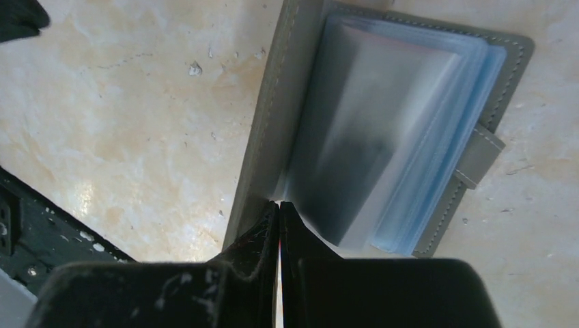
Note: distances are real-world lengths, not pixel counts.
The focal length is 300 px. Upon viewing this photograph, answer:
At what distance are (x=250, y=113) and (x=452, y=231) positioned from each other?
12.0cm

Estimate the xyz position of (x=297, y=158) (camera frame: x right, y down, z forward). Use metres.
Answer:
(0.004, -0.003, 0.143)

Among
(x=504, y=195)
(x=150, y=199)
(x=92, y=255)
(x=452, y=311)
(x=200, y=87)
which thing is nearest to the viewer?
(x=452, y=311)

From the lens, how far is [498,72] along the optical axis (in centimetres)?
10.8

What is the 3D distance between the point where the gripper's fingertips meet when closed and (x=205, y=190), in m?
0.07

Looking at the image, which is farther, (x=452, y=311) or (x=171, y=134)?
(x=171, y=134)

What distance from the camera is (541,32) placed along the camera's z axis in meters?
0.11

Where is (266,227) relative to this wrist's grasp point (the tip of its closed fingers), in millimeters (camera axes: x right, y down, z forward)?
(-4, 1, -45)

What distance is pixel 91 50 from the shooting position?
0.20m

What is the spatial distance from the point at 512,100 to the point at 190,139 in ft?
0.55

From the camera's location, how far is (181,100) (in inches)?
7.09

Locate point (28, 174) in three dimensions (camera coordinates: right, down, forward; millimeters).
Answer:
(-236, 8, 263)

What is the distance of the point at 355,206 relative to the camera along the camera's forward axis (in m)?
0.13

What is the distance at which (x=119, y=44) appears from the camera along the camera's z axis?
186mm

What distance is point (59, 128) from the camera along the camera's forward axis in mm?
229

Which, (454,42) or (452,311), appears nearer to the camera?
(452,311)

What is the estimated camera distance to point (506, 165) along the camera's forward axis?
12.7 cm

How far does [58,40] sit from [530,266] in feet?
1.02

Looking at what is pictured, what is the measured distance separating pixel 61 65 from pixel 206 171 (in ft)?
0.45

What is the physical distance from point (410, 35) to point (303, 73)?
4.5 centimetres

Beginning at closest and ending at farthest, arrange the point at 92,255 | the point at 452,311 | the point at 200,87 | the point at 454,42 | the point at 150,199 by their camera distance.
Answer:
the point at 452,311 < the point at 454,42 < the point at 200,87 < the point at 150,199 < the point at 92,255

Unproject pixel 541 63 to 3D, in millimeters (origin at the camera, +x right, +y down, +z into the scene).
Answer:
(98, -40, 114)

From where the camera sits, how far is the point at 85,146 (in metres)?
0.22

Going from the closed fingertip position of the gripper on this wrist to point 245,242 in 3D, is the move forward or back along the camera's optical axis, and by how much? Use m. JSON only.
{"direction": "back", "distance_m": 0.058}

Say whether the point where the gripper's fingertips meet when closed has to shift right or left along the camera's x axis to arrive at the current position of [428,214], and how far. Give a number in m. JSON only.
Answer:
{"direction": "right", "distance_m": 0.064}

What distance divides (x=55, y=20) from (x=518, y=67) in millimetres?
272

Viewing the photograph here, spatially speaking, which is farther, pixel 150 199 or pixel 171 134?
pixel 150 199
